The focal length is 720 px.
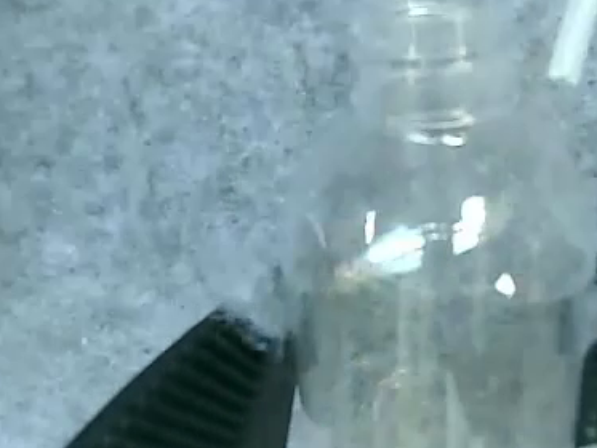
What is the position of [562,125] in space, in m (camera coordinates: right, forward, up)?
(0.039, 0.102, 0.014)

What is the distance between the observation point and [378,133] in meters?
0.103

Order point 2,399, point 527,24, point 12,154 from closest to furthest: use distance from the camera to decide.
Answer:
1. point 527,24
2. point 12,154
3. point 2,399

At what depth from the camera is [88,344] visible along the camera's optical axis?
0.137 m

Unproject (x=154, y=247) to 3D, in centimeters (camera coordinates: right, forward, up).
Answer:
(-2.4, 12.3, -0.4)

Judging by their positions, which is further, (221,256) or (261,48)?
(221,256)

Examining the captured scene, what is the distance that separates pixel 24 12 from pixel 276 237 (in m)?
0.049

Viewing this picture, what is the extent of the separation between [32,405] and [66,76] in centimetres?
7.0

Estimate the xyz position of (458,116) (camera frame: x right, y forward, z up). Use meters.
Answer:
(0.023, 0.100, 0.015)

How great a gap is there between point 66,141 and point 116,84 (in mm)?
13

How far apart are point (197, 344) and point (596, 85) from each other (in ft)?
0.222

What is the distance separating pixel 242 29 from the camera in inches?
3.95

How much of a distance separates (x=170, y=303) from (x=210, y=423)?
0.128 feet

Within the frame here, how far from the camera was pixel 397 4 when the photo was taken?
3.76 inches

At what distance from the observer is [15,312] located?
0.439ft

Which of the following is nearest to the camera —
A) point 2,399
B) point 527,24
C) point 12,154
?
point 527,24

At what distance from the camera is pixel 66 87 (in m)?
0.108

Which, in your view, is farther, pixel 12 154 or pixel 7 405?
pixel 7 405

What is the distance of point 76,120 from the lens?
0.111 m

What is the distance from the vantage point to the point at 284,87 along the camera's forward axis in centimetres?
10.5

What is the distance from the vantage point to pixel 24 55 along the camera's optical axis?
0.348 ft
